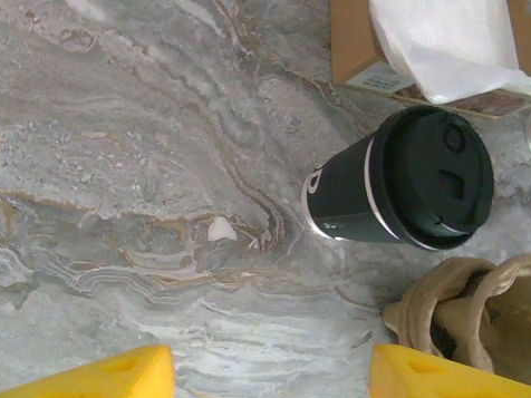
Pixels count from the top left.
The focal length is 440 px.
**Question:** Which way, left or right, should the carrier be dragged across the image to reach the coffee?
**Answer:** Left

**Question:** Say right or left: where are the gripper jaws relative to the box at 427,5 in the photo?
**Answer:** Left

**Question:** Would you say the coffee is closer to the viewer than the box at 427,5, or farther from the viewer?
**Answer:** Closer

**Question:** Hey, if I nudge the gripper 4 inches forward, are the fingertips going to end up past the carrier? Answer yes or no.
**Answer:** No

